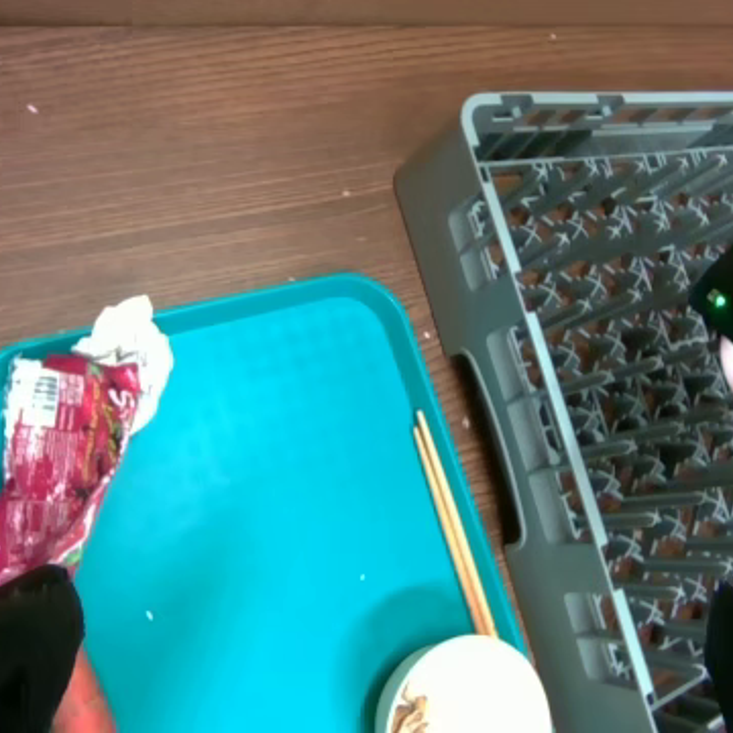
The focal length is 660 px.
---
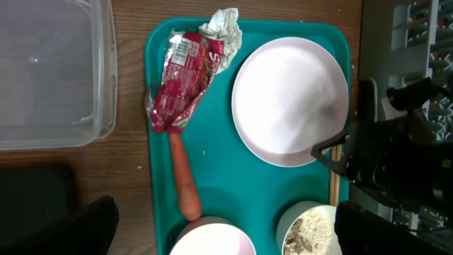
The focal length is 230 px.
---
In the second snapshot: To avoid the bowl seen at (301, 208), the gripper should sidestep left.
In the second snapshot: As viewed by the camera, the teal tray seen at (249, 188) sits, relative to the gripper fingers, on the right.
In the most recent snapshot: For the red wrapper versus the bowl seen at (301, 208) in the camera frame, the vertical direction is up.
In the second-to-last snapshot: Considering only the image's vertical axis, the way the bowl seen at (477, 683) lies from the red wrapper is down.
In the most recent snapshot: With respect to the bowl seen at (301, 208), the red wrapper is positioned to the left in the frame.
